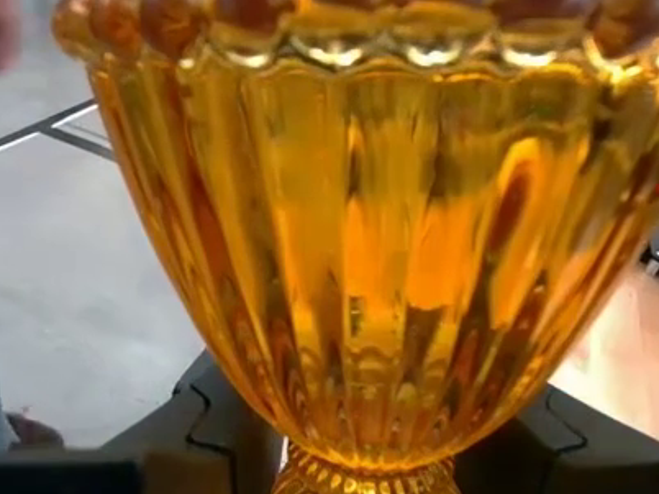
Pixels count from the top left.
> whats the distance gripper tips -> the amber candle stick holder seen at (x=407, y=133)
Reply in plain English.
The gap from the gripper tips to the amber candle stick holder seen at (x=407, y=133) is around 6.7 cm.
